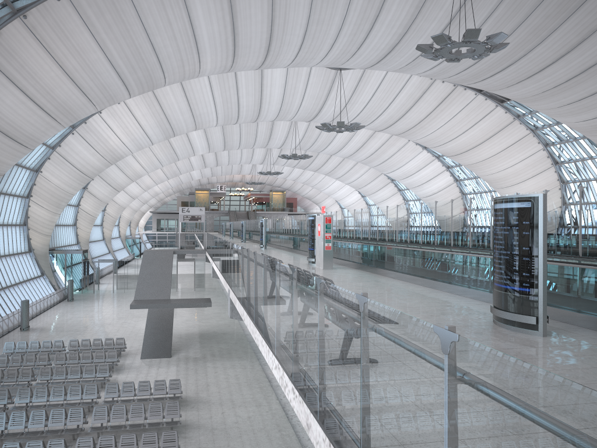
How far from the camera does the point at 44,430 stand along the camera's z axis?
1527 cm

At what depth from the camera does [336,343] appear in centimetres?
335

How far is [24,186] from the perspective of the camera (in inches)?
1572

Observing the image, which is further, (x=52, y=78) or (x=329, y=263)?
(x=52, y=78)

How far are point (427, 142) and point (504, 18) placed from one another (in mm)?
25465

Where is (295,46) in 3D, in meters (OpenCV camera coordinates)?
(-0.18, -10.09, 29.38)

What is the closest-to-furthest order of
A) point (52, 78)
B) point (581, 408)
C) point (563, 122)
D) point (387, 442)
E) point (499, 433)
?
point (581, 408) → point (499, 433) → point (387, 442) → point (52, 78) → point (563, 122)

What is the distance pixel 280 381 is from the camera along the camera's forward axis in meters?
5.46

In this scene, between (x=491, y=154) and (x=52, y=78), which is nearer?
(x=52, y=78)

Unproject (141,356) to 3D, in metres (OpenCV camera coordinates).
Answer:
(-7.60, 6.42, 25.12)

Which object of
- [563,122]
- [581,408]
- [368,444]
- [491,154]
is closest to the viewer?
[581,408]

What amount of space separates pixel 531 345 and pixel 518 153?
47775 millimetres

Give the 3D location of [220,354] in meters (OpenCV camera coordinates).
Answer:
(-3.91, 6.52, 25.76)

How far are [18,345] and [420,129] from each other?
39.0m

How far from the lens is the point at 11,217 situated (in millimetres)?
38865

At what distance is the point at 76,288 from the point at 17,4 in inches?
1296

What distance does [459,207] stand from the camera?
1403 centimetres

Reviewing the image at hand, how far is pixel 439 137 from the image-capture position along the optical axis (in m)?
51.0

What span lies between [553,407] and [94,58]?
27.0 metres

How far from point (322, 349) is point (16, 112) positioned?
86.0 ft

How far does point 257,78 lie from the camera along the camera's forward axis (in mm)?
42022

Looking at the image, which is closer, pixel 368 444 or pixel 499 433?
pixel 499 433

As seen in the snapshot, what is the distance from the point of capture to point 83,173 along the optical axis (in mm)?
44014
